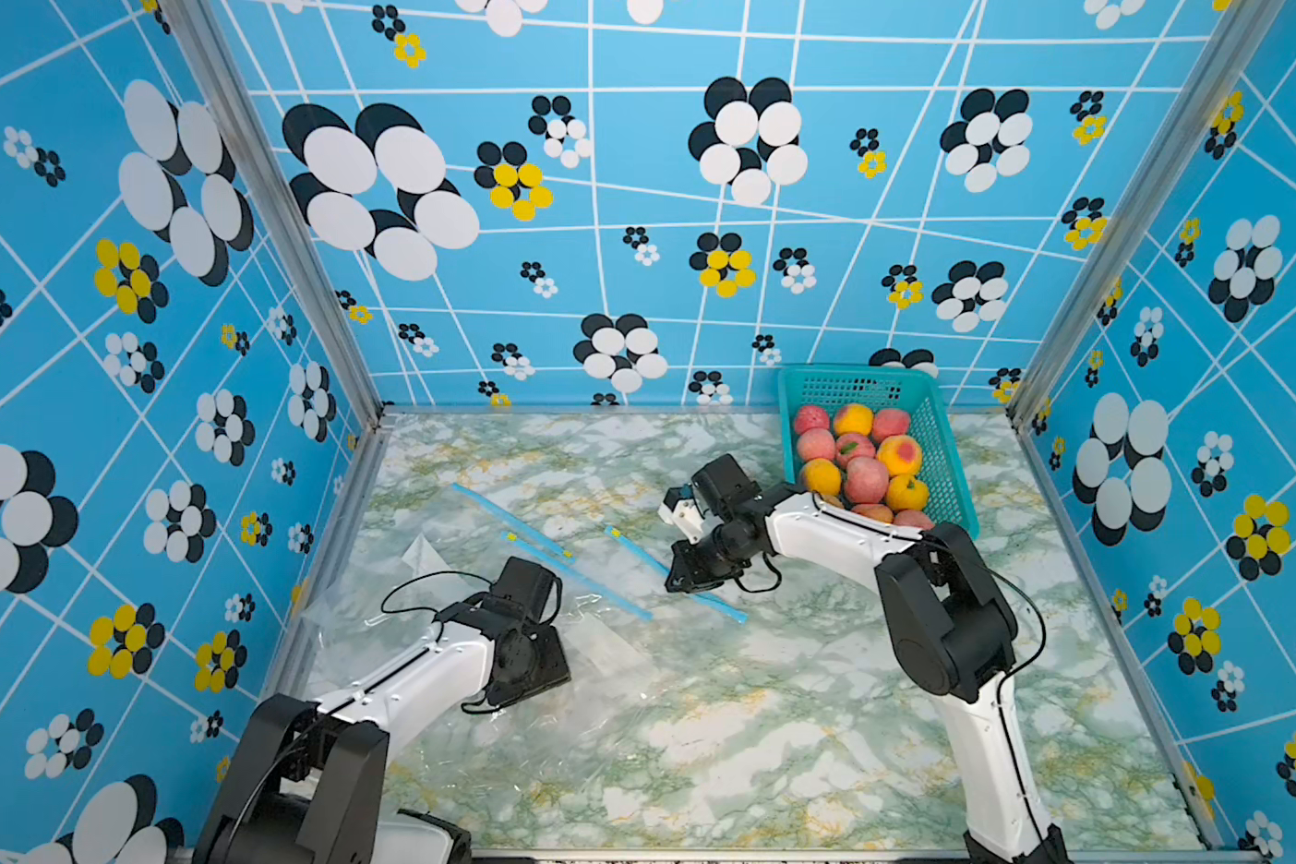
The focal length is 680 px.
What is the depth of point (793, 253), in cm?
103.6
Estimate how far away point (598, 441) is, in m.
1.186
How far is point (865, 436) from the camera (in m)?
1.138
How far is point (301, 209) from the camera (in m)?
0.968
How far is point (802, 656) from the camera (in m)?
0.936
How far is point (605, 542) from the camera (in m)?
1.050
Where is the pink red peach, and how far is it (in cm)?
(867, 478), 104.8 cm
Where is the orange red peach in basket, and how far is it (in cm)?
(900, 454), 108.1 cm
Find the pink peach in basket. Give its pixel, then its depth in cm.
(812, 444), 110.6 cm
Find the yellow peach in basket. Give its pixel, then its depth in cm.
(856, 418), 114.2 cm
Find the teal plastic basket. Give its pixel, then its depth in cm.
(946, 472), 102.2 cm
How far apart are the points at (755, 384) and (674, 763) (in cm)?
67.4
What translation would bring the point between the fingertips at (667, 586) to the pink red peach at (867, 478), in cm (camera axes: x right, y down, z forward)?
30.9, -15.6, 6.2
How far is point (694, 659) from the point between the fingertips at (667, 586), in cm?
11.2
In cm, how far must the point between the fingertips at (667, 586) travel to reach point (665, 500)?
12.8
